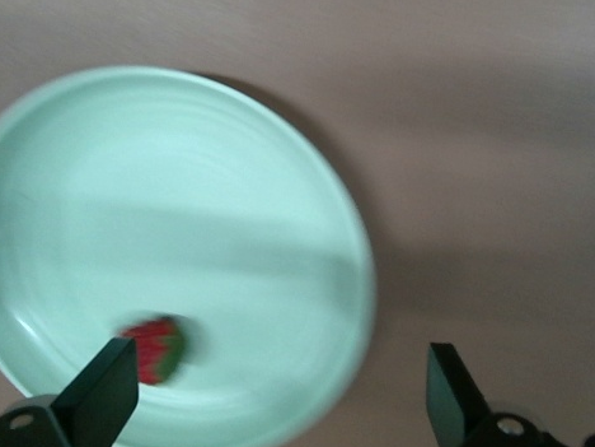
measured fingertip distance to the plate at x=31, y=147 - 0.164 metres
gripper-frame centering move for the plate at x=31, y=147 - left by 0.125 metres, up by 0.073 metres
